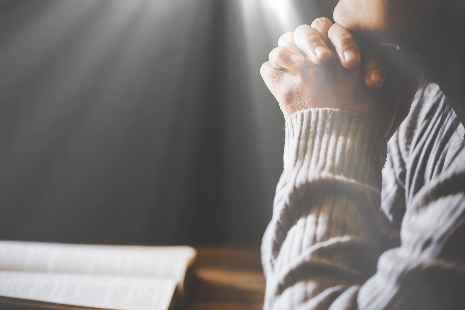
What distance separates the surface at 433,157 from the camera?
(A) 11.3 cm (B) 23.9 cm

B

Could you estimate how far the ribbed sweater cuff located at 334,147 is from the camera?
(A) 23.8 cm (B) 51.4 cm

A

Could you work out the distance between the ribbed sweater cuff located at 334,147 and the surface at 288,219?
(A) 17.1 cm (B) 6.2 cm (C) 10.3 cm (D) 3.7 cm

B

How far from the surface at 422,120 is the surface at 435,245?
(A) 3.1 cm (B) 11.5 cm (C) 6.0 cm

B

